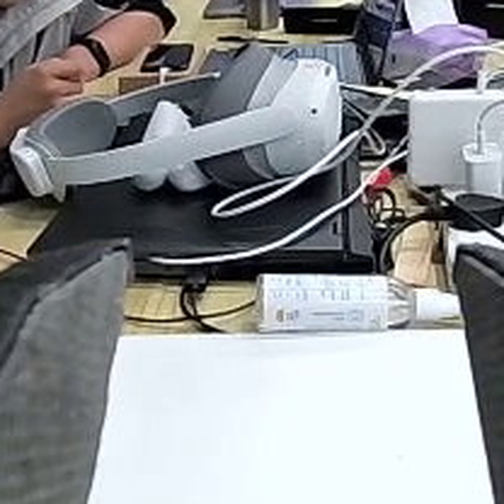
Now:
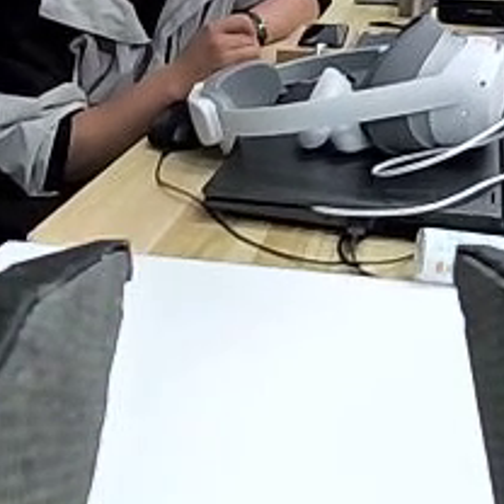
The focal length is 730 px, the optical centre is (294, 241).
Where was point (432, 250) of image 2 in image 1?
[271, 297]
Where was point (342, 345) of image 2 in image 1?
[182, 416]
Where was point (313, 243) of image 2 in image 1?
[154, 298]
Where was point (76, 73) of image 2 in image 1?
out of view
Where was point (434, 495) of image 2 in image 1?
out of view
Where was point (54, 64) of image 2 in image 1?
out of view
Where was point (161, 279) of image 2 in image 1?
out of view
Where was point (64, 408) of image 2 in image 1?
on the gripper
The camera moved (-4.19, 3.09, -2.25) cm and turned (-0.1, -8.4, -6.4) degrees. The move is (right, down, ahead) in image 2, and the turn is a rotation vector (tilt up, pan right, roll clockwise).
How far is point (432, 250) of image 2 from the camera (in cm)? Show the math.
Match in image 1: (271, 297)
Lens distortion: small
Without the rotation = (271, 297) rotated by (0.1, 8.4, 6.4) degrees = (372, 299)
Disparity in x = 372 - 432 = -60 px
Pixels from centre = 372 - 294 = 78 px
Depth = (focal length · move right - pixels from centre · move ahead) / disparity = (730 · (-4.19) - 78 · (-2.25)) / (-60) = (-3058.7 - (-175.5)) / (-60) = -2883.2 / (-60) = 48.1 cm
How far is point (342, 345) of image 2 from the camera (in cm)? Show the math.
Match in image 1: (182, 416)
Lens distortion: small
Without the rotation = (182, 416) rotated by (0.1, 8.4, 6.4) degrees = (271, 405)
Disparity in x = 271 - 342 = -71 px
Pixels from centre = 271 - 294 = -23 px
Depth = (focal length · move right - pixels from centre · move ahead) / disparity = (730 · (-4.19) - (-23) · (-2.25)) / (-71) = (-3058.7 - 51.75) / (-71) = -3110.45 / (-71) = 43.8 cm
